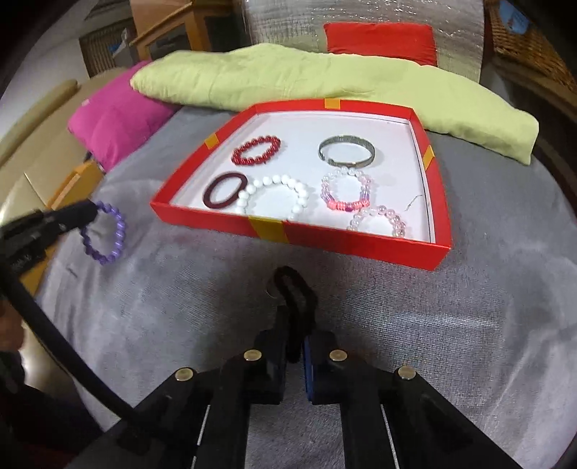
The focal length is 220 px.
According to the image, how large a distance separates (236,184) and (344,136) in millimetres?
140

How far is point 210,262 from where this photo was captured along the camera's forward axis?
6.75 inches

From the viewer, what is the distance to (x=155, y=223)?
0.214 m

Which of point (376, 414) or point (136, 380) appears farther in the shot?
point (136, 380)

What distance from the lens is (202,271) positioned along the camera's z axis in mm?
168

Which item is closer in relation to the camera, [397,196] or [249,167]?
[397,196]

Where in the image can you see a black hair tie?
(294, 289)

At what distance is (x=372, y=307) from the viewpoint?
0.133 metres

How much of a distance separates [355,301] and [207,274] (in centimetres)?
11.2

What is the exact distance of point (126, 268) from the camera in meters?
0.183

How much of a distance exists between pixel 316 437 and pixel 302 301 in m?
0.088

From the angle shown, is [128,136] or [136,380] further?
[128,136]

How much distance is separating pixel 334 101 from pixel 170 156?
28.3cm

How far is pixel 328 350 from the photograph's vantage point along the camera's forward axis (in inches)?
3.23

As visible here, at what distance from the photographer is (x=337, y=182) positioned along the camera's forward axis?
0.197m

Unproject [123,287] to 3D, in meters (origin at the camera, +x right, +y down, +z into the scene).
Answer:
(-0.166, 0.033, 0.170)

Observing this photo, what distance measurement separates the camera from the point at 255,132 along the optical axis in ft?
0.960

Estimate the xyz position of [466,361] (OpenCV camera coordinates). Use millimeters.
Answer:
(113, 70, 98)
